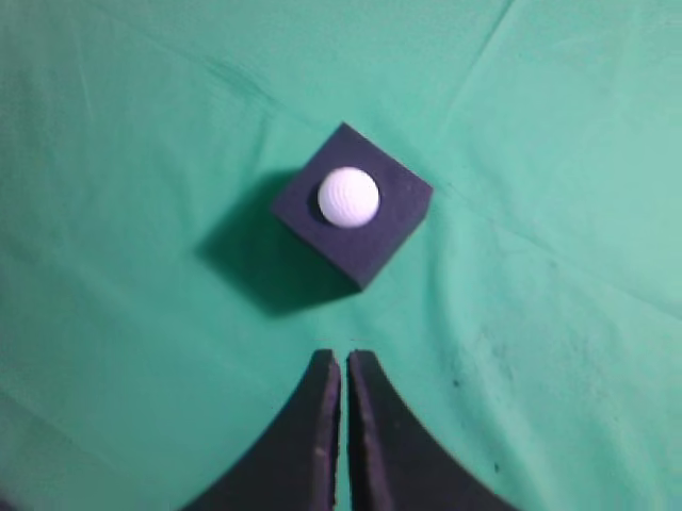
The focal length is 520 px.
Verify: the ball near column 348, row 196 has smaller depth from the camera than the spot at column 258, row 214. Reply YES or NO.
YES
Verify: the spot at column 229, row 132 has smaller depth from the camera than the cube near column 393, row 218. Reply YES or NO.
NO
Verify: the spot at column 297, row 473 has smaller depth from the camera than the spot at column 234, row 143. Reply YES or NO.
YES
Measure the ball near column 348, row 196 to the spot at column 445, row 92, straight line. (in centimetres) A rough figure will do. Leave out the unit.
17
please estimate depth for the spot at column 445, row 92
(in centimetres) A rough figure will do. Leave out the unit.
46
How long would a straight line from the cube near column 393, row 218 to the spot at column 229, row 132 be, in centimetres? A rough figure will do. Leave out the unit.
20
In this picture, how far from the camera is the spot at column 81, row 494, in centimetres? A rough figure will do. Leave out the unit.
41
